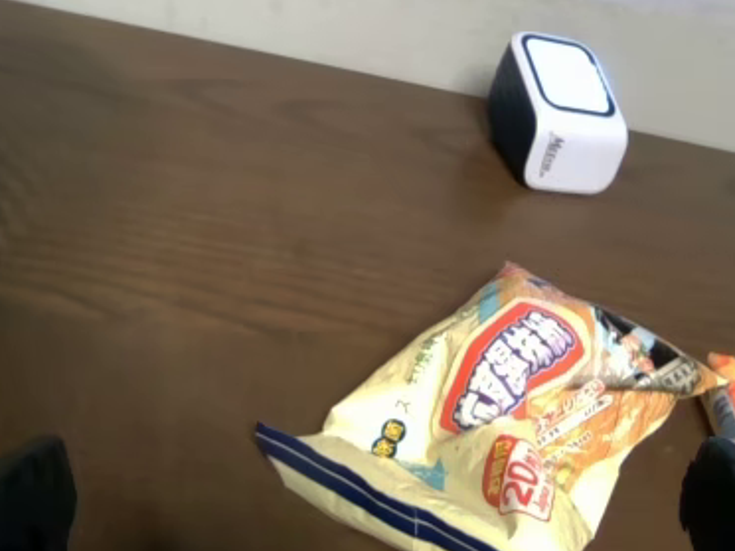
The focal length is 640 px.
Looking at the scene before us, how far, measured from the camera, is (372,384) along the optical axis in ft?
0.981

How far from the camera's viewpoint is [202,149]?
0.436 metres

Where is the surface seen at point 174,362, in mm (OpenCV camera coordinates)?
(-89, 40, 300)

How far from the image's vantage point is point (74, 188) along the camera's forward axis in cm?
37.2

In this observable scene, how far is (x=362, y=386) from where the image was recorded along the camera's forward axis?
0.300 m

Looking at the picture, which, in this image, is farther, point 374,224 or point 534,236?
point 534,236

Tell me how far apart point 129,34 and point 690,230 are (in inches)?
19.74

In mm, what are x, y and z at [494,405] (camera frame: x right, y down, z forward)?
(54, 55, 273)

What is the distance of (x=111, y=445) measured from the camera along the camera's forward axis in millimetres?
261

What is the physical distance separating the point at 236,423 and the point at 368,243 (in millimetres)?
157

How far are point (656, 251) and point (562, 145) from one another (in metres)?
0.110

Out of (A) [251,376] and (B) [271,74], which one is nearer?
(A) [251,376]

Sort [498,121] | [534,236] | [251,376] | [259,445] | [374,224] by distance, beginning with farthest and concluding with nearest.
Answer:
[498,121] > [534,236] > [374,224] > [251,376] > [259,445]

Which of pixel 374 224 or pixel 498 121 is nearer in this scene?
pixel 374 224

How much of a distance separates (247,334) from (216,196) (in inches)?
4.55

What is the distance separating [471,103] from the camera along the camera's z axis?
0.611m

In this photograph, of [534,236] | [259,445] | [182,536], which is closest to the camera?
[182,536]

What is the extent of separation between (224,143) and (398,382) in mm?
237

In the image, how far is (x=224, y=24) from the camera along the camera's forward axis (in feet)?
1.830

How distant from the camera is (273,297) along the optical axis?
348 mm

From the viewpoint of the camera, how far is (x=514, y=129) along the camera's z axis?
51.6 centimetres

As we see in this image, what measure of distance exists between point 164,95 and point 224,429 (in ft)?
0.963

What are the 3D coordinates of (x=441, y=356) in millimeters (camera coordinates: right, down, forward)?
(33, 36, 292)
